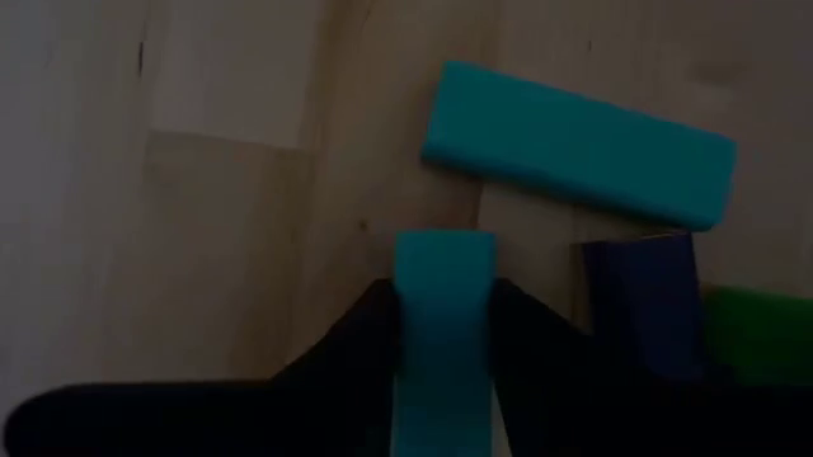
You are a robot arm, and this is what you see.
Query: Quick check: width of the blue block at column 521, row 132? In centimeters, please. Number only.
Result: 2.3
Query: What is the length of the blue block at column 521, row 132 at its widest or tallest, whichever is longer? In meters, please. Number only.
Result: 0.071
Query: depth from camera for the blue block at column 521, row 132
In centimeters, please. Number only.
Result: 9.3
